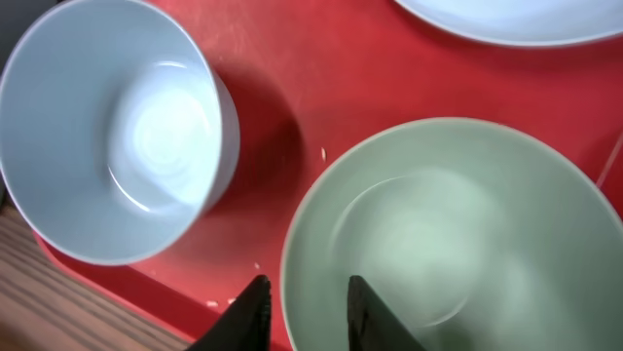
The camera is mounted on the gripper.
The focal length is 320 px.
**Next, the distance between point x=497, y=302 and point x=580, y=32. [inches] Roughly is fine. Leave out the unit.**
5

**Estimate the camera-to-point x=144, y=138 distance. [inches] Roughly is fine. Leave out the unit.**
7

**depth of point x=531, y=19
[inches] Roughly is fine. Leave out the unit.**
6

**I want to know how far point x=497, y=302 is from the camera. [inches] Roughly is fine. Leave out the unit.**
5

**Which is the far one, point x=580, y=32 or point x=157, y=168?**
point x=157, y=168

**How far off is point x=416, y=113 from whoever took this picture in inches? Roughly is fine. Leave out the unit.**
6

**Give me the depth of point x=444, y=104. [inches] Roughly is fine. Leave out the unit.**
6

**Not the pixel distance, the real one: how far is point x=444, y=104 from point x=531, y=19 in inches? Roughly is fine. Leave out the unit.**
2

